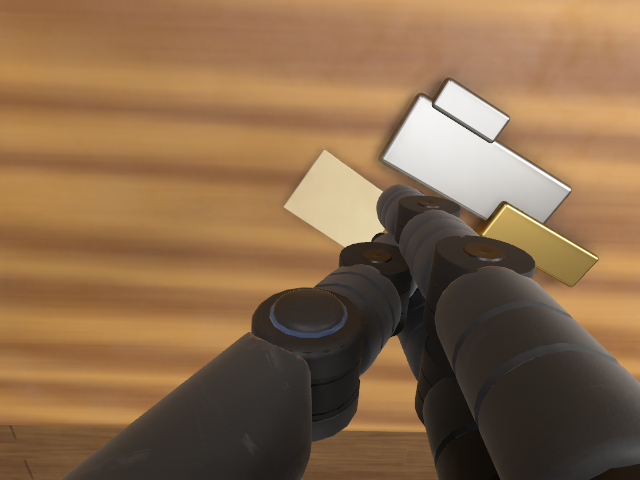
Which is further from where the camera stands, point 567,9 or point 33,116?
point 33,116

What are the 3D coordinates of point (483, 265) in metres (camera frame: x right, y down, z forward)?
(0.037, 0.006, 0.086)

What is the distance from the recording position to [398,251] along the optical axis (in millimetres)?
126

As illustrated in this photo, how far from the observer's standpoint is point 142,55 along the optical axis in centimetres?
22.9

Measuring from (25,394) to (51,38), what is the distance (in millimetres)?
303

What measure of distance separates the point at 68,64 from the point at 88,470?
0.845 feet

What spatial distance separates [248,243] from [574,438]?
9.80 inches

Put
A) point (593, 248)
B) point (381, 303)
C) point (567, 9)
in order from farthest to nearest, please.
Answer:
point (593, 248), point (567, 9), point (381, 303)

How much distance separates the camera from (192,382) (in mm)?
69

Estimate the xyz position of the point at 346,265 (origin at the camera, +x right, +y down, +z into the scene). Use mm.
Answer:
(8, 8, 117)

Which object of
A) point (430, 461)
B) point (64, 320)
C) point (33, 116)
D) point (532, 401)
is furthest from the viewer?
point (430, 461)

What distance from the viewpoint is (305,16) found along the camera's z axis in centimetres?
22.1

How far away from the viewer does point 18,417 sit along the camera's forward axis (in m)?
0.350

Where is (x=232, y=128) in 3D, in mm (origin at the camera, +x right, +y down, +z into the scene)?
(-58, -73, 246)

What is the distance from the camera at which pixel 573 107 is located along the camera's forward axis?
0.242 metres

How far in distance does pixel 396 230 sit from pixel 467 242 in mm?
38

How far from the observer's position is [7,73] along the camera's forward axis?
9.14 inches

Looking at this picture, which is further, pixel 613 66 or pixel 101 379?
pixel 101 379

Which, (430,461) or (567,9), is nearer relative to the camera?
(567,9)

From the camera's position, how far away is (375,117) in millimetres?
244

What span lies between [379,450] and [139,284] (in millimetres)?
1770

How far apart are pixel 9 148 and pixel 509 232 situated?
0.346 m

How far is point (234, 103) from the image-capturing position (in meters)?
0.240
